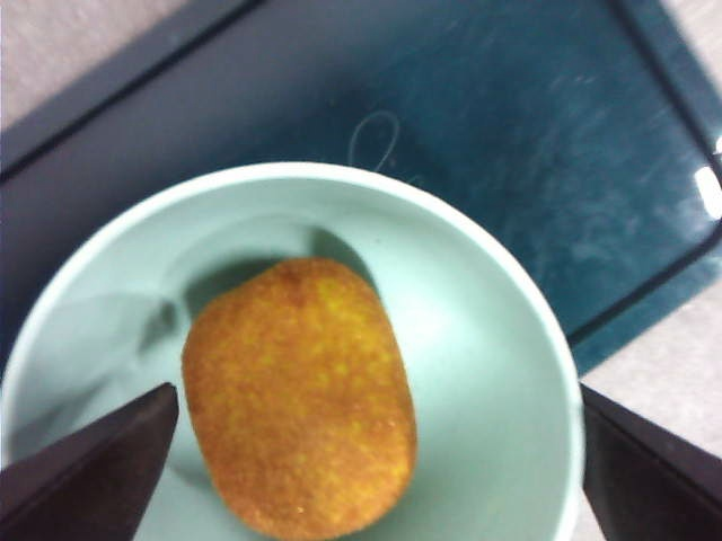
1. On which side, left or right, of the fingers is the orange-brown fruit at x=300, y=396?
left
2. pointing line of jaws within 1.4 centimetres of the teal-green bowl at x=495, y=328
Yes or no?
no
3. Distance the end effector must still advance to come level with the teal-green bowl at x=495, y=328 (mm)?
14 millimetres
